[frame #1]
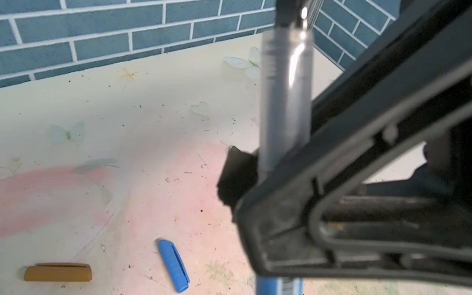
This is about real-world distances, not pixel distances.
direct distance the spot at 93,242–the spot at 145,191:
8cm
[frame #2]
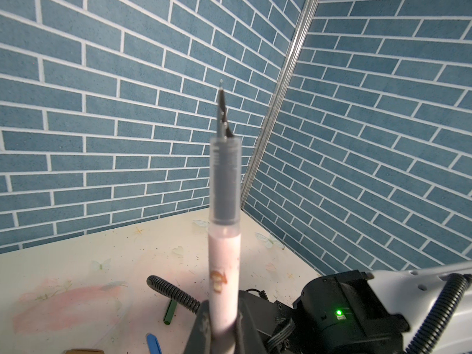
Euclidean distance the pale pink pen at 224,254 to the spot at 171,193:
63cm
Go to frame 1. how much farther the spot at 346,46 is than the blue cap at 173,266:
41cm
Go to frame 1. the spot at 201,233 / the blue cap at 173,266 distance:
5cm
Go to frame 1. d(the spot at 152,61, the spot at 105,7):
11cm
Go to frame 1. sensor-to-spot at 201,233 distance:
36cm
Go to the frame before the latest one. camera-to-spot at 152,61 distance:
54cm
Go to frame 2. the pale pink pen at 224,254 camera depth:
7cm
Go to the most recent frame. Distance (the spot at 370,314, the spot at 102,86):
54cm
